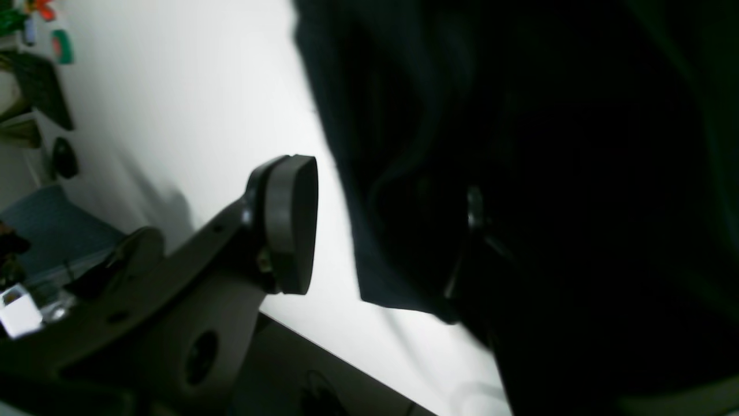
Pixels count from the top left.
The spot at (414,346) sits 25.2 centimeters from the camera.
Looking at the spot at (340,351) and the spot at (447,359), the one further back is the spot at (340,351).
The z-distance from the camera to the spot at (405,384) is 27.3 centimeters.
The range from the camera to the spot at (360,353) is 29.3 centimeters.
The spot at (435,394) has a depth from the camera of 25.6 centimeters.
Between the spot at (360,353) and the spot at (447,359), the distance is 8.9 centimeters.
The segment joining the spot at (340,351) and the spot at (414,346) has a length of 9.2 centimeters.
